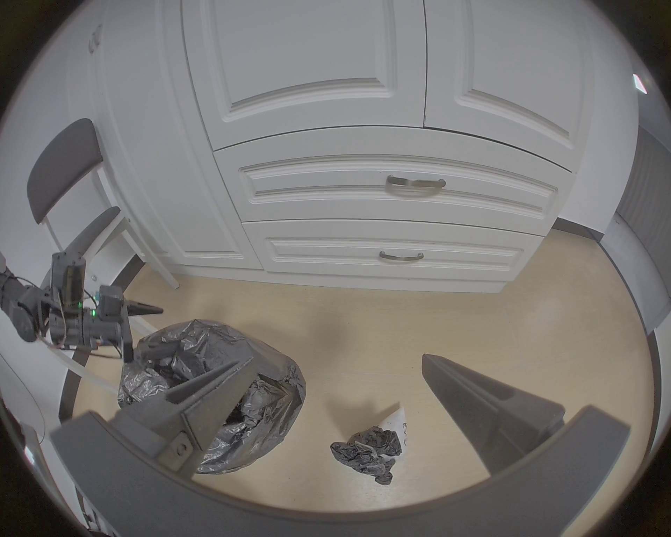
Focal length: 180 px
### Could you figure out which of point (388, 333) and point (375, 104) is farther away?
point (388, 333)

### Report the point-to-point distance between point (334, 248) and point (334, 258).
41 millimetres

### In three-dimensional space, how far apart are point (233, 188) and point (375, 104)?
329 millimetres

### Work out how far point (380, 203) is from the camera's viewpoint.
341 millimetres

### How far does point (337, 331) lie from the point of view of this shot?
485 millimetres

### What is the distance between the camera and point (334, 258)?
479 millimetres

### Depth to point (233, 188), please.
351 millimetres

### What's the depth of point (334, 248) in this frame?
446 millimetres

